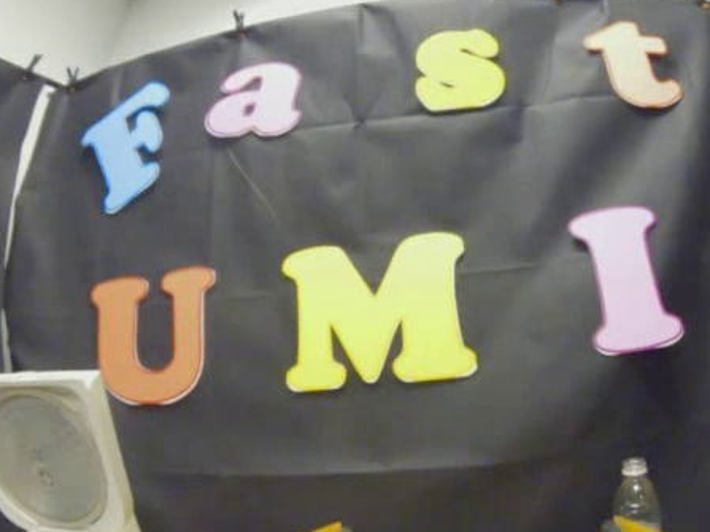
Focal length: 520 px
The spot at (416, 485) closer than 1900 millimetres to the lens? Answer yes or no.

Yes

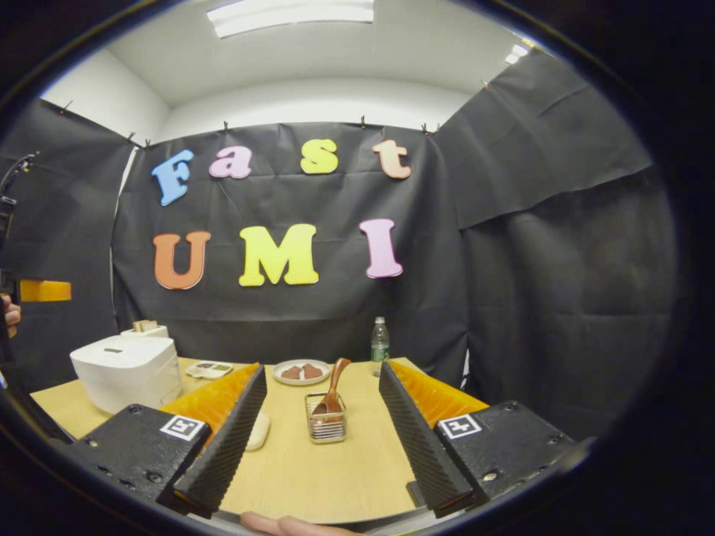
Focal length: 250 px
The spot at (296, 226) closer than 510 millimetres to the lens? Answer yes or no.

No

